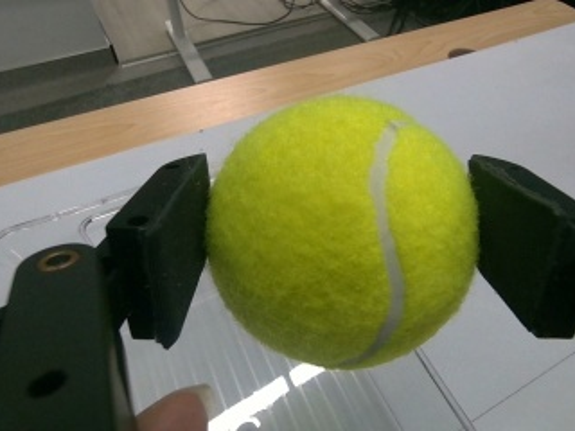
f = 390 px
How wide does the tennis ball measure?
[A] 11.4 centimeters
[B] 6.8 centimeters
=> [B]
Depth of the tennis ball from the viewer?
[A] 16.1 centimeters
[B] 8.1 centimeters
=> [B]
